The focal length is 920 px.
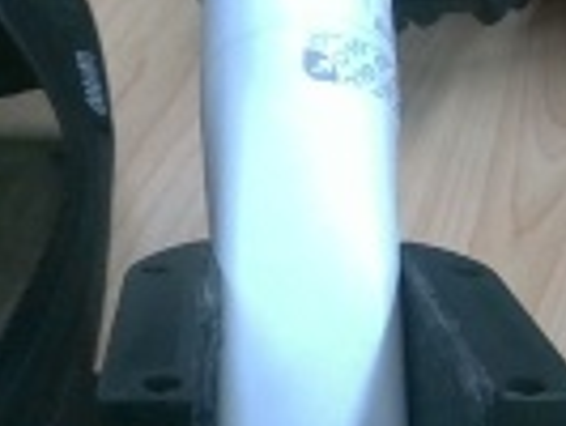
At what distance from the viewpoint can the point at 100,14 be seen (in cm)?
31.3

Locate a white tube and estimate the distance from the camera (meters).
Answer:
(304, 210), 0.101 meters

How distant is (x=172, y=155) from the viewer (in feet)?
0.90

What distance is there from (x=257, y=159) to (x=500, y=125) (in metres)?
0.20

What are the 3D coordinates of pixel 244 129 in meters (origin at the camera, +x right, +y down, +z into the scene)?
(-0.005, -0.009, 0.108)

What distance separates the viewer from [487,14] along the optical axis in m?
0.25

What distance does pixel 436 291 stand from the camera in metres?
0.10

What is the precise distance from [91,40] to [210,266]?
0.13 metres

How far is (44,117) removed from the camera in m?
0.28

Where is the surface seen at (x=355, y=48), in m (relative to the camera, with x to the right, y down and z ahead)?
(0.009, -0.020, 0.115)

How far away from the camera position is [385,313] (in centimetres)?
9.9

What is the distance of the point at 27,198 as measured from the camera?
26.1 centimetres

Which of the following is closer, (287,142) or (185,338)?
(185,338)

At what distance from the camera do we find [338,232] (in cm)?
10.0

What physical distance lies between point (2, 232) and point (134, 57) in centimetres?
7.9

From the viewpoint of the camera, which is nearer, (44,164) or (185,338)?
(185,338)

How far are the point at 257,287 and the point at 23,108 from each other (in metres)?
0.19

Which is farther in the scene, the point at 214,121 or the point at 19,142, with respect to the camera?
the point at 19,142
